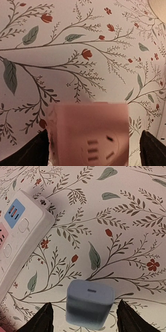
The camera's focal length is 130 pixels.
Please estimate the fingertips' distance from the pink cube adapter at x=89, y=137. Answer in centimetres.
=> The distance from the fingertips to the pink cube adapter at x=89, y=137 is 2.2 cm.
